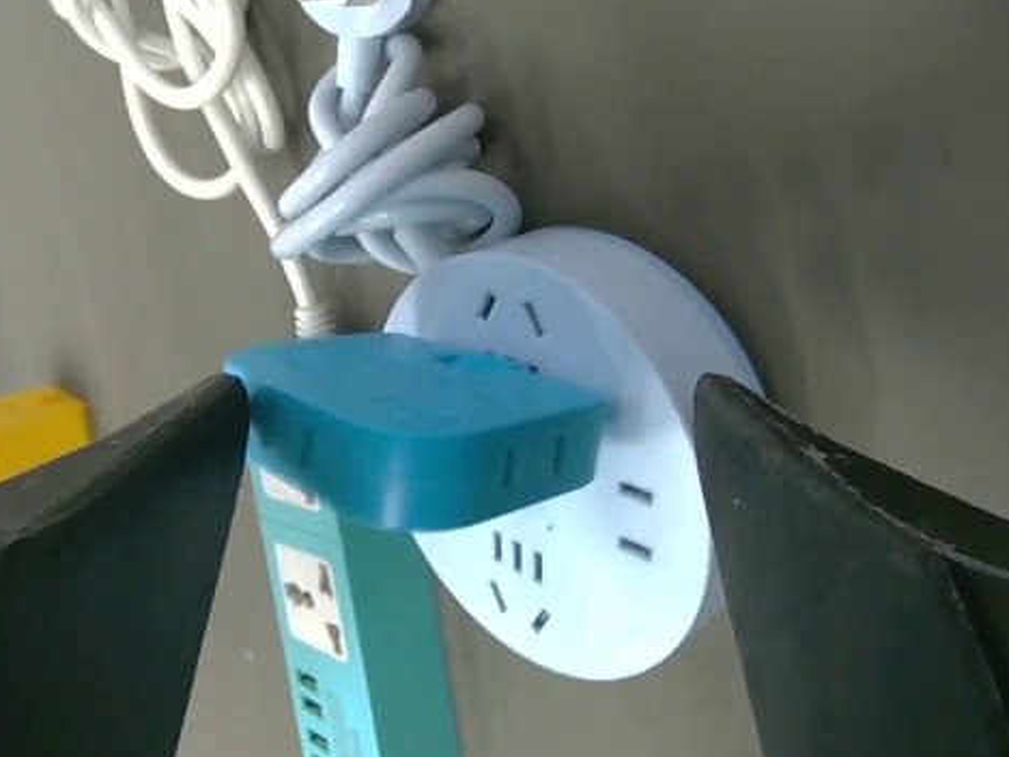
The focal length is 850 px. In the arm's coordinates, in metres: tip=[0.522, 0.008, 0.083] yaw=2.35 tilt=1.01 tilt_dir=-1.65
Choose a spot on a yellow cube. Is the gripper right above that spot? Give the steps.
Yellow cube: pixel (5, 435)
Where the gripper would land: (469, 390)
Offset right in the picture ≈ -0.387 m
Offset up in the picture ≈ -0.124 m
Picture right, in the arm's axes = (cos(yaw), sin(yaw)) = (cos(2.35), sin(2.35)) = (-0.703, 0.711)
Picture up, in the arm's axes = (-sin(yaw), cos(yaw)) = (-0.711, -0.703)
Move = offset right * picture right + offset up * picture up = -0.387 * (-0.703, 0.711) + (-0.124) * (-0.711, -0.703) = (0.360, -0.188) m
Goal = tip + move = (0.522, 0.008) + (0.360, -0.188) = (0.882, -0.180) m
Distance to move = sqrt(0.360^2 + (-0.188)^2) = 0.406 m
Lined up (within 0.02 m)? 0.406 >= 0.02, so no
